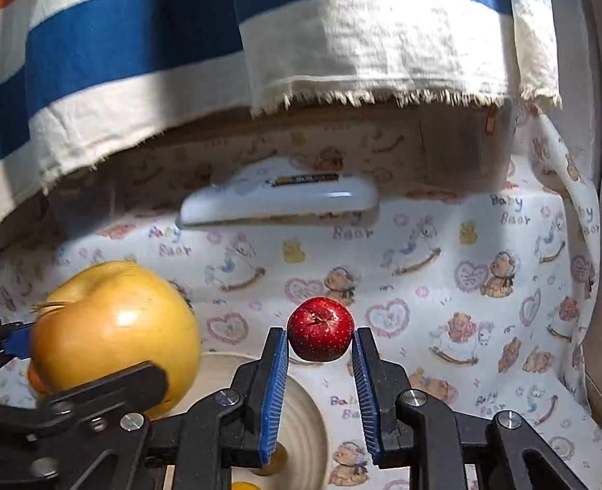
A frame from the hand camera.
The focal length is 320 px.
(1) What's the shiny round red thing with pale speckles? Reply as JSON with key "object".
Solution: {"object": "apple"}
(2) Is the surface at column 390, row 231 nearer to the point the photo was taken from than the big apple near column 112, row 335?
Solution: nope
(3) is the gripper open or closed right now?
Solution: The gripper is partly open, with a gap between its fingers.
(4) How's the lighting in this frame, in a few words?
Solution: Soft and fairly even, darker under the striped cloth.
(5) Estimate how far from the lens the white flat case near column 278, row 203 is.
Solution: approximately 201 mm
